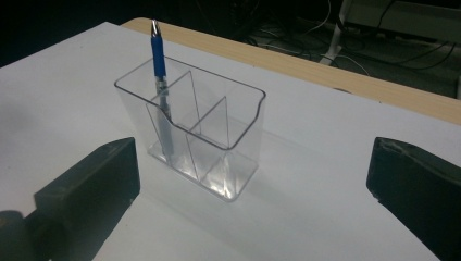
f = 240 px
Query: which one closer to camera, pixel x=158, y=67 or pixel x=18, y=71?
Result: pixel x=158, y=67
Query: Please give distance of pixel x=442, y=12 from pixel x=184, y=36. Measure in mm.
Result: about 1388 mm
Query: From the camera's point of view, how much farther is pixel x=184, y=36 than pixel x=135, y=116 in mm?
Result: about 310 mm
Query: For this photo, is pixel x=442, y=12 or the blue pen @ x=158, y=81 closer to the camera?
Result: the blue pen @ x=158, y=81
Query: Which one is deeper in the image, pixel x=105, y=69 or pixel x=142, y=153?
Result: pixel x=105, y=69
